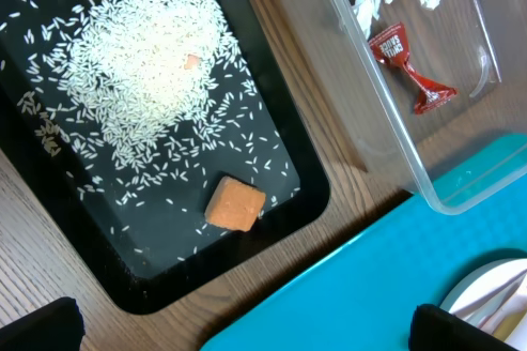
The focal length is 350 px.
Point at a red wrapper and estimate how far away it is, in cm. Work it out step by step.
Position in the image: (389, 44)
Edges: (385, 30), (439, 106)
Apparent size = √((439 - 385)² + (106 - 30)²) = 93 px
True size ≈ 8.0 cm
Distance = focal length × true size / apparent size = 350 × 8.0 / 93 = 30.1 cm
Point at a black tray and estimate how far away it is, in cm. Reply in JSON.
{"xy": [152, 261], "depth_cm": 29.3}
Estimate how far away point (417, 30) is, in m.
0.302
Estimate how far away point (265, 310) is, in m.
0.327
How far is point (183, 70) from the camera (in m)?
0.265
